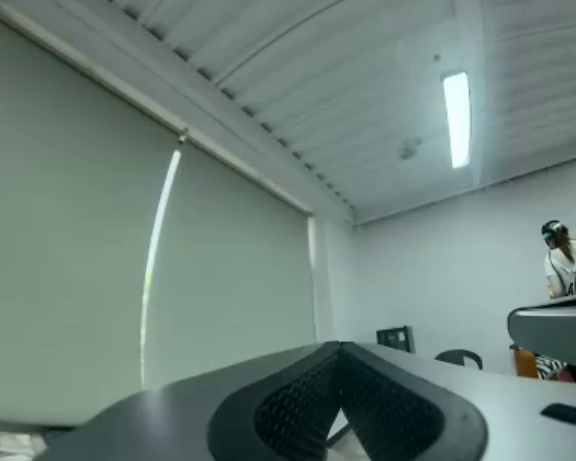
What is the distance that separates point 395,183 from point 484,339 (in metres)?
2.44

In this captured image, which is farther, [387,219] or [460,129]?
[387,219]

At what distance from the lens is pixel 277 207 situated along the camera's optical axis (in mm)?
2506

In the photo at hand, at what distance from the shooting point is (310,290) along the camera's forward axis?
2559 millimetres

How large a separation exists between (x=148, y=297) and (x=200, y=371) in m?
0.56

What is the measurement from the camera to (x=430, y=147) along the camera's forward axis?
2180mm

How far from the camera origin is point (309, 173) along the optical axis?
2.65m

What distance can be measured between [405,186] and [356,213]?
95.8 centimetres

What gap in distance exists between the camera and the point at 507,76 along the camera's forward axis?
119.1 cm

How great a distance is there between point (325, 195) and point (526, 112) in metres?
2.63

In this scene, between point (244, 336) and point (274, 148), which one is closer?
point (244, 336)

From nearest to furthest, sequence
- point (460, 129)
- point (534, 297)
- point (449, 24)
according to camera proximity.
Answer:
1. point (449, 24)
2. point (460, 129)
3. point (534, 297)

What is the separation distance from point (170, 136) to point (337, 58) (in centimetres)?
138.4

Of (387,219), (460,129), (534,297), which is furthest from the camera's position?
(387,219)

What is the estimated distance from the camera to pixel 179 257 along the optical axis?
4.882 feet

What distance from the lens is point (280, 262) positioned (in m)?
2.29

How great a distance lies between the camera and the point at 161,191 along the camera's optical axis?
149.9 cm

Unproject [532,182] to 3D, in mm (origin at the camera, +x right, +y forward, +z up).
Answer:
(3477, 2081, 719)

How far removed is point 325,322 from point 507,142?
3147mm

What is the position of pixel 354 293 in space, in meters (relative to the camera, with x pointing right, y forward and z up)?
(0.904, 3.021, -0.898)

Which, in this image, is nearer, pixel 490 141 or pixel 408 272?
pixel 490 141

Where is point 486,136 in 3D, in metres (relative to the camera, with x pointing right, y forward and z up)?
(2.227, 1.885, 1.114)

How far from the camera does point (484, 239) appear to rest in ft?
7.82
